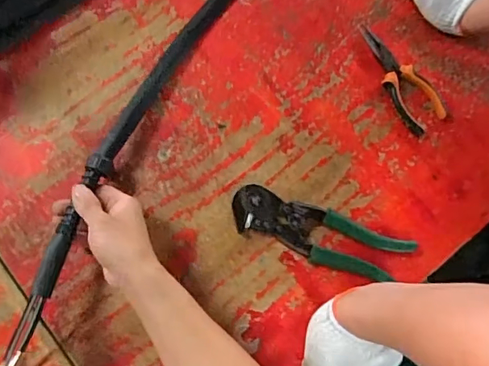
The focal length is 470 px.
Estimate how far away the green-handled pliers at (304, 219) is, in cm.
56.8
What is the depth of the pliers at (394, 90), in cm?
61.3
